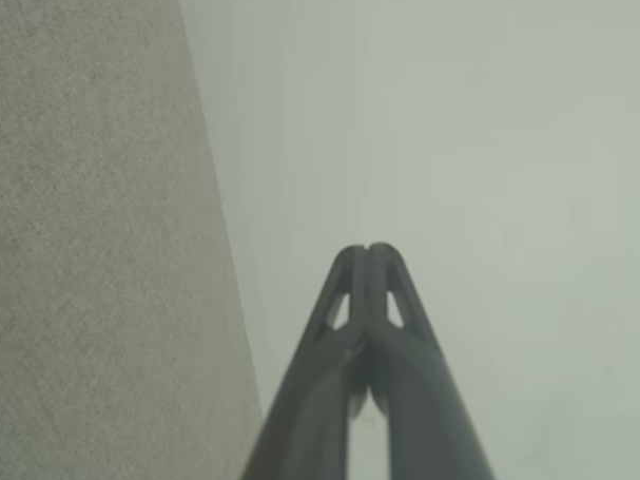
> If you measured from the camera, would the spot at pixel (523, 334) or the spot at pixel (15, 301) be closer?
spot at pixel (15, 301)
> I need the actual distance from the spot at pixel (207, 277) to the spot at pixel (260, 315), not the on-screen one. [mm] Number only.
415
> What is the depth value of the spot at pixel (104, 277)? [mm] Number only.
262
